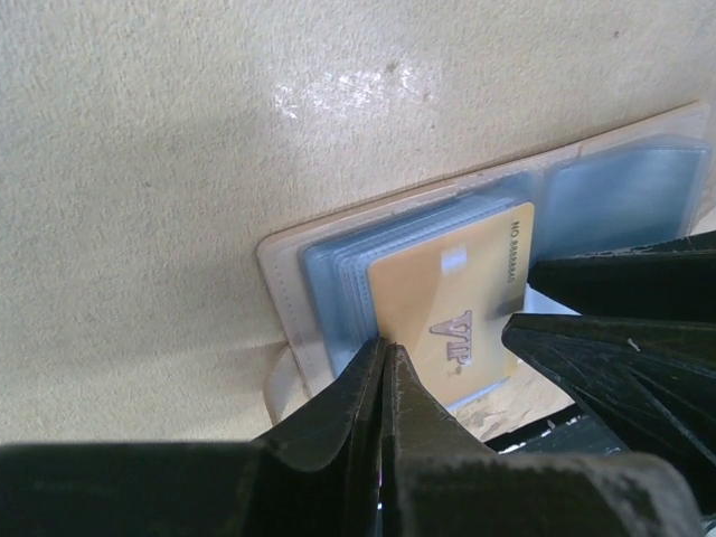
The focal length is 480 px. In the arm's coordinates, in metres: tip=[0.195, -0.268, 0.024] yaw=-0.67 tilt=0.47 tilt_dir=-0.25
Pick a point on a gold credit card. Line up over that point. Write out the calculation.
Gold credit card: pixel (433, 291)
Where the gripper would land: (365, 316)
Offset right in the picture ~ 0.017 m
Offset up in the picture ~ 0.015 m
Picture right, in the arm's axes = (cos(yaw), sin(yaw)) = (cos(-0.67), sin(-0.67)) = (0.784, -0.621)
Picture up, in the arm's axes = (-sin(yaw), cos(yaw)) = (0.621, 0.784)
Move = offset right * picture right + offset up * picture up = 0.017 * (0.784, -0.621) + 0.015 * (0.621, 0.784) = (0.023, 0.001) m
New position = tip + move = (0.195, -0.268) + (0.023, 0.001) = (0.218, -0.267) m
Distance to move = sqrt(0.023**2 + 0.001**2) = 0.023 m
Lined up to begin with (within 0.02 m)? 0.023 >= 0.02, so no
